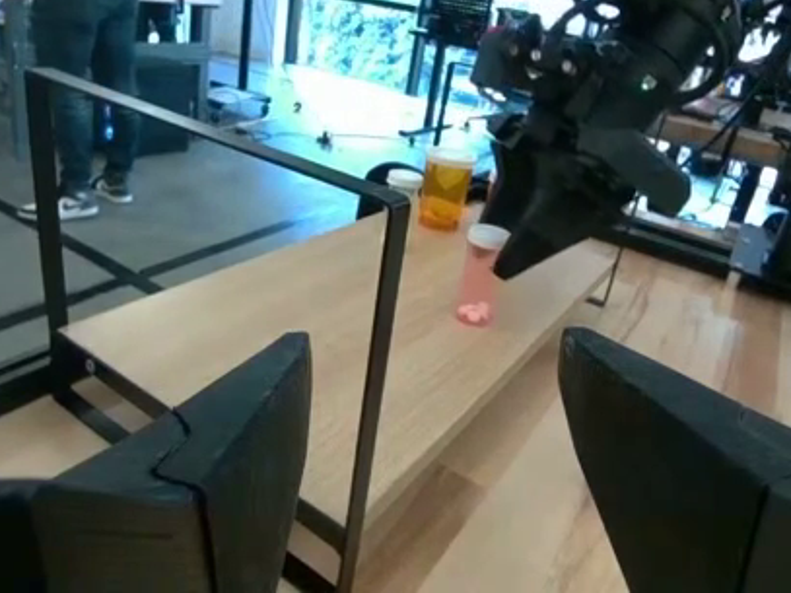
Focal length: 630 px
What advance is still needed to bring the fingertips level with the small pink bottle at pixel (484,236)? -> 0.30 metres.
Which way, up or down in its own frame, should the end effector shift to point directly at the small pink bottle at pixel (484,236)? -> Down.
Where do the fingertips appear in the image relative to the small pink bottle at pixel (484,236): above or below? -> Below.
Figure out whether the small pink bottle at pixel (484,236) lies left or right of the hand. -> Right.
